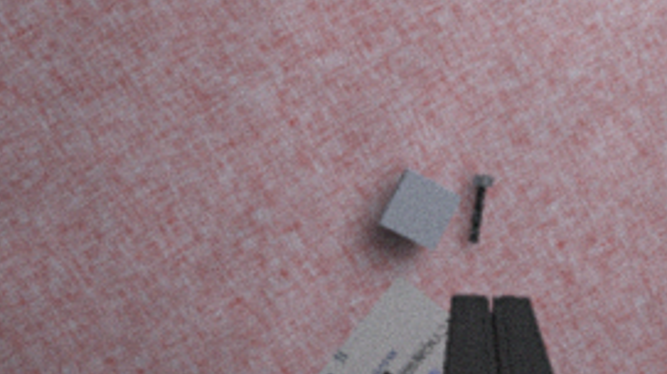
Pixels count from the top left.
### How much distance separates the camera from the bolt at pixel <478, 205>?
Options: 716 millimeters | 380 millimeters | 202 millimeters | 1348 millimeters
380 millimeters

### For the cube at pixel <419, 207> and pixel <57, 139>, whose distance to the camera is larger?
Options: the cube at pixel <419, 207> | pixel <57, 139>
pixel <57, 139>

### Say the depth of pixel <269, 370>.
Options: 415 millimeters | 731 millimeters
415 millimeters

### Taking depth into account, what's the distance between the bolt at pixel <478, 205> and the cube at pixel <419, 207>?
Options: 34 millimeters | 53 millimeters
53 millimeters

